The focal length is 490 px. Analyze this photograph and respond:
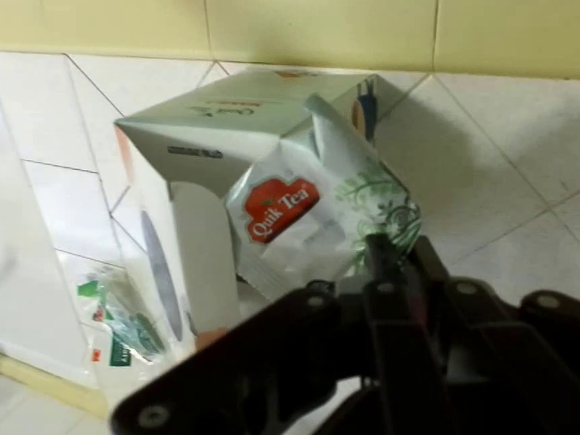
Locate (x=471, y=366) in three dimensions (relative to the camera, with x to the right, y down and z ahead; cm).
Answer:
(3.9, 3.2, 10.5)

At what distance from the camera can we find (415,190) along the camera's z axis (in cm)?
32.7

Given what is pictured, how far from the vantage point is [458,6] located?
0.861 ft

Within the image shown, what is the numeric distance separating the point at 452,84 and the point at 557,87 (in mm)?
55

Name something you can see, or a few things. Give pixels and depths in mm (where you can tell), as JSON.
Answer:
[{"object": "crumpled plastic bag", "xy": [130, 329], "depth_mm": 545}, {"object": "pale tea box", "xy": [207, 137]}]

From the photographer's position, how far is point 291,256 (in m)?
0.183

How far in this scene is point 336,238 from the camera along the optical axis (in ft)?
0.576

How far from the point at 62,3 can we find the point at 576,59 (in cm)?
35.9

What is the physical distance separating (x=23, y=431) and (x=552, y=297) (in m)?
0.771

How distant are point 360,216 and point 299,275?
38 millimetres

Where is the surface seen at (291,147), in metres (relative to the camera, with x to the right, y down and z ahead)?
(0.001, -0.024, 0.171)

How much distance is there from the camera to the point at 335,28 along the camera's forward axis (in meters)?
0.299

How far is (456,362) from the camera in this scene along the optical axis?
116 millimetres

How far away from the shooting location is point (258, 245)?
0.185 meters

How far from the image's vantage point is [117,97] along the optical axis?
1.351 feet

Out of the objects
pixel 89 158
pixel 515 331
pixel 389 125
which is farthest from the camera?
pixel 89 158

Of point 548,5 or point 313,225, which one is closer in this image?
point 313,225

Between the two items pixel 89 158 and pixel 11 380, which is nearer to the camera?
pixel 89 158
